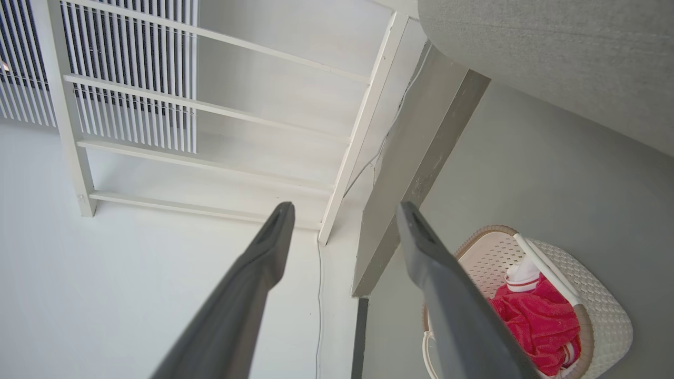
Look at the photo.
[request] The spot at pixel (307, 208): less than 50 centimetres from camera? Write 1 for yes and 0 for no.
[reply] 0
[request] Estimate the extra distance from the camera to the spot at pixel (175, 28) compared with the spot at pixel (580, 230).
[reply] That's about 23.5 centimetres.
[request] Next: the spot at pixel (467, 300) or the spot at pixel (603, 326), which is closer to the camera?
[reply] It looks like the spot at pixel (467, 300) is nearer.
[request] What's the z-distance of the spot at pixel (331, 78) from the camera?
[reply] It's roughly 80.8 centimetres from the lens.
[request] Is the spot at pixel (350, 285) less than 200 centimetres from the camera? Write 1 for yes and 0 for no.
[reply] 1
[request] Please give distance of the spot at pixel (350, 285) from the spot at pixel (307, 208).
[reply] It's about 36.6 centimetres.
